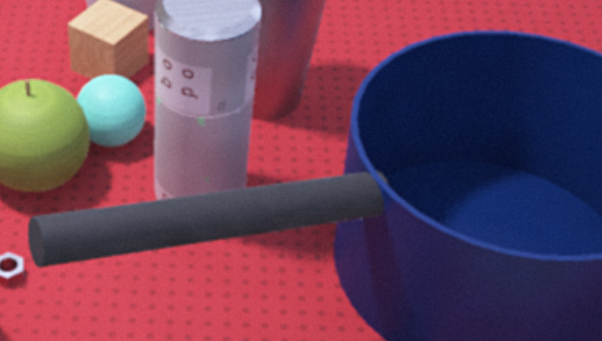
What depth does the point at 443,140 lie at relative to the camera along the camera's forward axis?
2.218ft

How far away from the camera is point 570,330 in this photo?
548mm

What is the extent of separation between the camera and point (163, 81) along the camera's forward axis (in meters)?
0.58

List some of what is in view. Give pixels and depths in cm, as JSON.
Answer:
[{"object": "pot", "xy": [481, 174], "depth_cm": 68.2}]

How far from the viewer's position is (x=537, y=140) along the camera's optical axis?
26.42 inches

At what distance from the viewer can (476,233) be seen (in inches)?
25.42

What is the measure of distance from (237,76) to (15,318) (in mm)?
171

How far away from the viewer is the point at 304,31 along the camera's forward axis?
662 millimetres

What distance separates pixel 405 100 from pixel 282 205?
0.516 feet

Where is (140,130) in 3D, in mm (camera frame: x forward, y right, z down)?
(669, -96, -25)

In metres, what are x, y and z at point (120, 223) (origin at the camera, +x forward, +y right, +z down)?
(0.468, -0.076, 0.022)

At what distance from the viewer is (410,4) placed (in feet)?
2.67

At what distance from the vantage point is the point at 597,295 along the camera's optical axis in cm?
53.3
